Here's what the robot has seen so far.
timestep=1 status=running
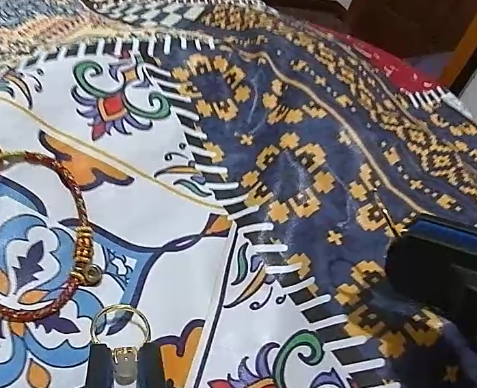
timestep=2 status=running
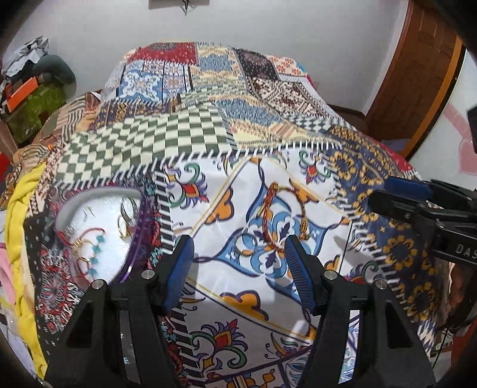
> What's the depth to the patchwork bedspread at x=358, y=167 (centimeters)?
21.3
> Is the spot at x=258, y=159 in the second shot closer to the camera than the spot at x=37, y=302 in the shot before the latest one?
no
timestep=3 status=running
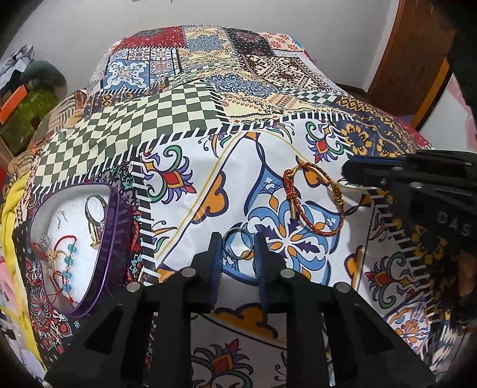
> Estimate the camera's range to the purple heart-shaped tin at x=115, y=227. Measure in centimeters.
9.7
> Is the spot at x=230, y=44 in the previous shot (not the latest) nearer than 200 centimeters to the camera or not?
yes
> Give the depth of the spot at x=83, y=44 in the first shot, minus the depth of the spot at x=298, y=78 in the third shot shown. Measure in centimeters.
-23.9
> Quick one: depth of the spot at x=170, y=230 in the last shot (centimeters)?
12.3
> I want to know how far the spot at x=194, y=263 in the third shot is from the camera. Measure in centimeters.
8.8
